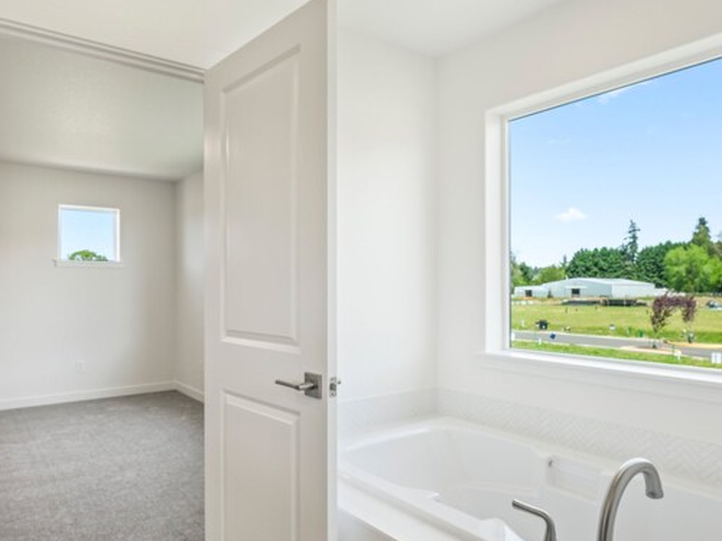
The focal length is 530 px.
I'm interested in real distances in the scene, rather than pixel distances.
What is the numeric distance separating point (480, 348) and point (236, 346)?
4.34 ft

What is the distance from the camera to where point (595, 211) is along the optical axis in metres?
2.42

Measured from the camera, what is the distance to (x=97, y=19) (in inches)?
75.0

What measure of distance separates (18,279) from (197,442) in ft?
8.95

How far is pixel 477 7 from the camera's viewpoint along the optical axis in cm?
241

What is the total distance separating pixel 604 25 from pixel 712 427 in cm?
163

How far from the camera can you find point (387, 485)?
1801 millimetres

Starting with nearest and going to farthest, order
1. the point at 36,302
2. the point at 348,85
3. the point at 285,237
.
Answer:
the point at 285,237, the point at 348,85, the point at 36,302

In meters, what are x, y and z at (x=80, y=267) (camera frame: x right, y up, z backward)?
(-3.04, 0.03, -5.64)

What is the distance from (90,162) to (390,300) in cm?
408

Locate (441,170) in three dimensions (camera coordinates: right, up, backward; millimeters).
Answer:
(436, 540, -2897)

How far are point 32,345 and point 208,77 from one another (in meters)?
4.51

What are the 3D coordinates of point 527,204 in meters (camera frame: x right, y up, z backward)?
(0.84, 0.33, -2.69)

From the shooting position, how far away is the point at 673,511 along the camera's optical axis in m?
1.81

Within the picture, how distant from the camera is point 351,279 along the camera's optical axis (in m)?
2.54

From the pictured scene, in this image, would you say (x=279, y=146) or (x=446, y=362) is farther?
(x=446, y=362)

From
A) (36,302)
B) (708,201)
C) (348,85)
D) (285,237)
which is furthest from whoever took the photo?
(36,302)

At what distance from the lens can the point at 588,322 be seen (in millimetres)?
2409

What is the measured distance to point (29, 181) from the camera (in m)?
5.35

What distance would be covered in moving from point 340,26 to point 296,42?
3.32ft

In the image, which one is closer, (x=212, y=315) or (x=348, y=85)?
(x=212, y=315)

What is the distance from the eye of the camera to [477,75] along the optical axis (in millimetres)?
2727

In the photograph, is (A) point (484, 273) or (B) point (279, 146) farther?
(A) point (484, 273)
